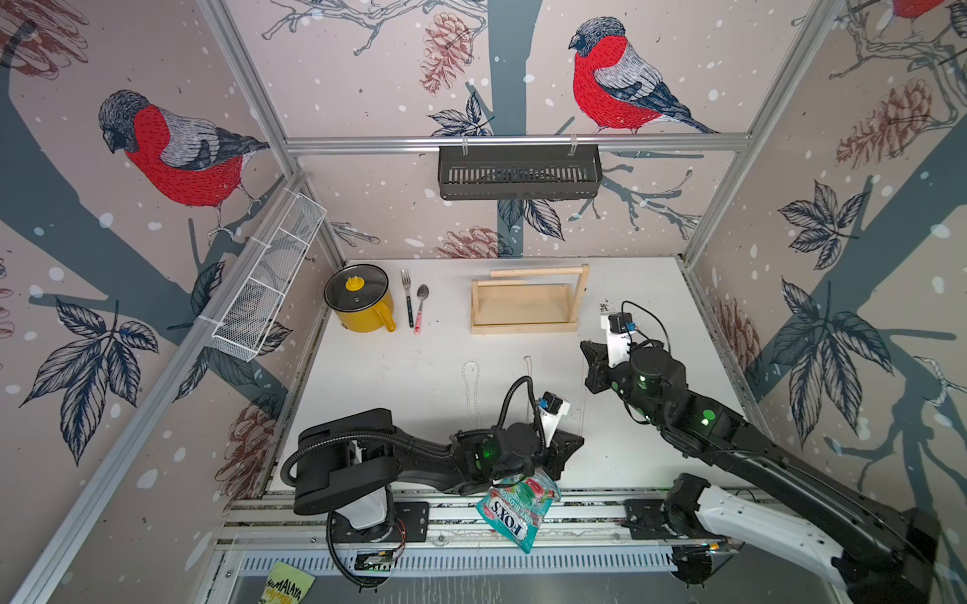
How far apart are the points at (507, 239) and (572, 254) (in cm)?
23.1
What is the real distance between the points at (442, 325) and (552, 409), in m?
0.481
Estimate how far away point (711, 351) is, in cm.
101.7
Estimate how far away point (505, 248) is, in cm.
124.4
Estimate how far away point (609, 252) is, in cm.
126.9
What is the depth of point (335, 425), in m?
0.478
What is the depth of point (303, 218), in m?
1.085
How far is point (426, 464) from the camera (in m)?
0.516
